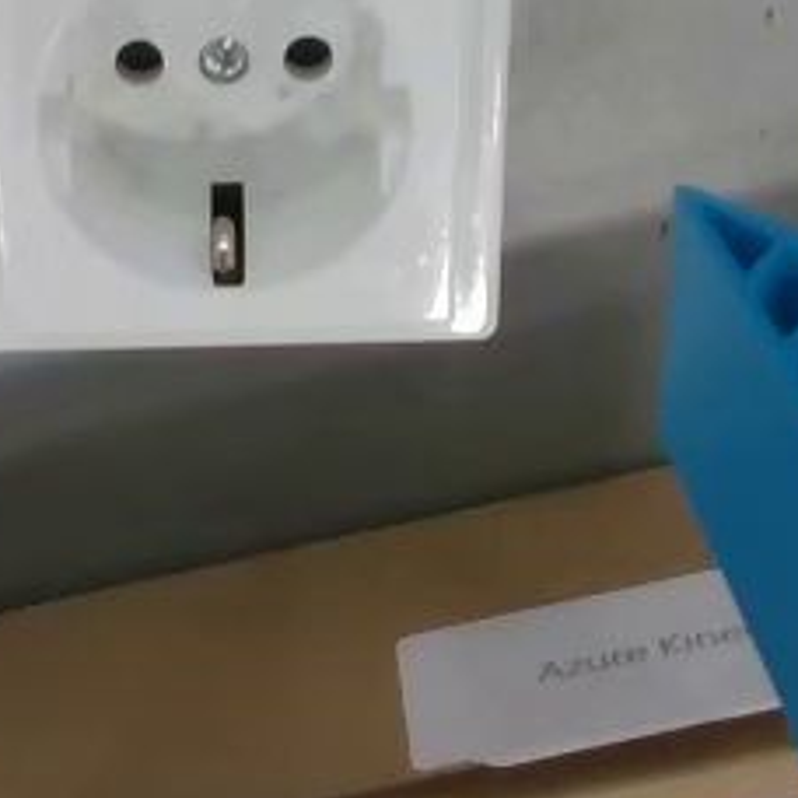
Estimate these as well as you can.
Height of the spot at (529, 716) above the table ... 53 millimeters.
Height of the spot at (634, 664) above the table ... 47 millimeters.
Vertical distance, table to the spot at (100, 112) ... 38 millimeters.
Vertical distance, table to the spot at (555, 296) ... 0 millimeters.
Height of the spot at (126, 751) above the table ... 42 millimeters.
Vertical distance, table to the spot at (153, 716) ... 36 millimeters.
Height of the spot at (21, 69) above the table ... 48 millimeters.
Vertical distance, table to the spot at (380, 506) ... 0 millimeters.
